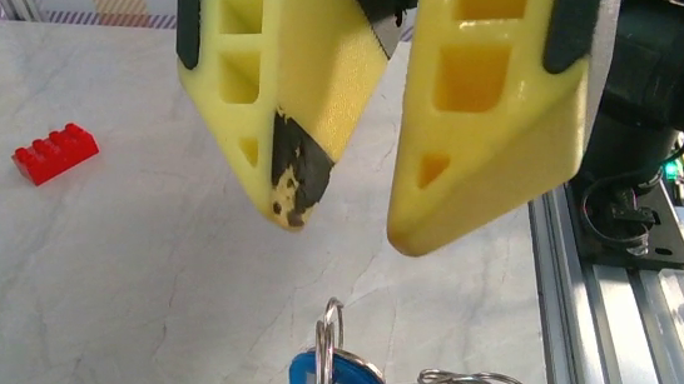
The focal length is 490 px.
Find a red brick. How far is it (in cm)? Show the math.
Pixel: (55, 153)
Edge pixels: (20, 171), (92, 135)
Apparent size = √((92 − 20)² + (171 − 135)²) = 80 px
Actual size ≈ 6.7 cm
Depth = focal length × actual size / apparent size = 490 × 6.7 / 80 = 41.0 cm
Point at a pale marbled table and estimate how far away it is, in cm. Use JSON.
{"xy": [140, 310], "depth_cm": 32.9}
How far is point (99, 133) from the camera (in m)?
0.484
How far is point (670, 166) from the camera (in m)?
0.406
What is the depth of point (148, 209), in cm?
40.0
